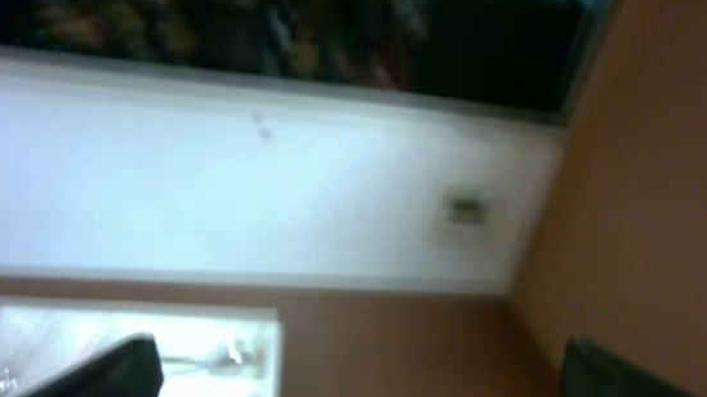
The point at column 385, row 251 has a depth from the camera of 86 centimetres.
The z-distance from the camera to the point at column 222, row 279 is 85 centimetres.
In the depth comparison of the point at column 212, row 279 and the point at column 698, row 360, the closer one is the point at column 698, row 360.
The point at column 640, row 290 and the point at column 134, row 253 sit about 88 centimetres from each other.
